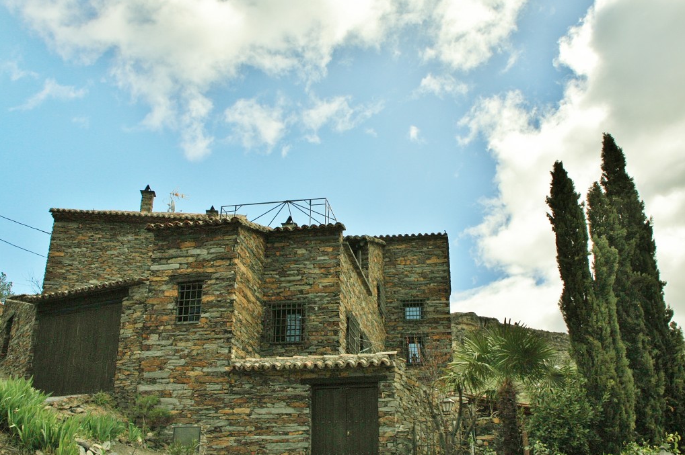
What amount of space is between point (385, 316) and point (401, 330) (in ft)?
2.80

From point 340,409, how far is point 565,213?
25.6 ft

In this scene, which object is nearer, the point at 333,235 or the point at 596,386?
the point at 596,386

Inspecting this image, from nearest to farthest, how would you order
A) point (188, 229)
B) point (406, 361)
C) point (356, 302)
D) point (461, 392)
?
point (461, 392)
point (188, 229)
point (356, 302)
point (406, 361)

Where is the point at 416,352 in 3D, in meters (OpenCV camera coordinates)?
(3.02, 5.14, 24.79)

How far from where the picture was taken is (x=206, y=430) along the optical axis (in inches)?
581

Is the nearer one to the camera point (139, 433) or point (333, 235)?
point (139, 433)

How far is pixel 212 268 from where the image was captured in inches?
650

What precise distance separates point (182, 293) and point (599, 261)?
36.2 ft

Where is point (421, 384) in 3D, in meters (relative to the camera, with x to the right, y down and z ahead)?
(2.10, 4.16, 16.01)

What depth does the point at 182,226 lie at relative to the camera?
55.9 feet

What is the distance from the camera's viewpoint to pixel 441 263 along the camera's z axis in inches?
1024

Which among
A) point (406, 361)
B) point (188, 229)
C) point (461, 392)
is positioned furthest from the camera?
point (406, 361)

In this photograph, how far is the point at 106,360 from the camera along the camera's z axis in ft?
54.1

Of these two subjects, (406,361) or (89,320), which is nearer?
(89,320)

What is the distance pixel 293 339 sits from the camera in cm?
1752

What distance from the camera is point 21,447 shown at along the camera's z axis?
1004 cm

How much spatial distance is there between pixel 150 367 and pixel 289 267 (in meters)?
4.90

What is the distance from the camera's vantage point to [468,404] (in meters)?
15.8

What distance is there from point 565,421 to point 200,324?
30.3 ft

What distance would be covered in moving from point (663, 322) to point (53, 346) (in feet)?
57.2

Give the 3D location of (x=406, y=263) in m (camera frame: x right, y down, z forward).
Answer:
(2.79, 1.58, 26.26)

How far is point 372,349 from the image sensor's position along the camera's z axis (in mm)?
22217
